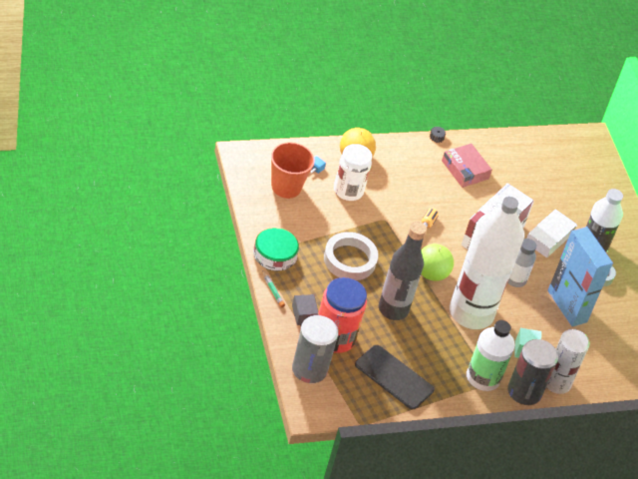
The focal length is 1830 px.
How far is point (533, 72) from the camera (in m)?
5.20
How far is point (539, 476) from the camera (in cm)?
310.9
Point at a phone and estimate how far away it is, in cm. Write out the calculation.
Position in the image: (394, 376)
Edge pixels: (364, 353), (424, 399)
Size in the image = sqrt((424 - 364)^2 + (399 - 353)^2) = 76 px
Real size: about 14.2 cm
Depth = focal length * real size / size in the image = 1830 * 14.2 / 76 = 341.9 cm
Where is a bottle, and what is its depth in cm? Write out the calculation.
Position in the image: (491, 357)
Edge pixels: (476, 349), (509, 361)
Size in the image = sqrt((509 - 476)^2 + (361 - 349)^2) = 35 px
Real size: about 6.3 cm
Depth = focal length * real size / size in the image = 1830 * 6.3 / 35 = 329.4 cm
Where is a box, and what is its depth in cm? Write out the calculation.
Position in the image: (551, 233)
Edge pixels: (542, 222), (562, 243)
Size in the image = sqrt((562 - 542)^2 + (243 - 222)^2) = 29 px
Real size: about 5.9 cm
Depth = focal length * real size / size in the image = 1830 * 5.9 / 29 = 372.3 cm
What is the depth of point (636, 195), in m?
3.77
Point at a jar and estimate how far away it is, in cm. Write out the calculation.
Position in the image: (344, 310)
Edge pixels: (320, 309), (361, 321)
Size in the image = sqrt((361 - 320)^2 + (321 - 309)^2) = 43 px
Real size: about 7.7 cm
Depth = focal length * real size / size in the image = 1830 * 7.7 / 43 = 327.7 cm
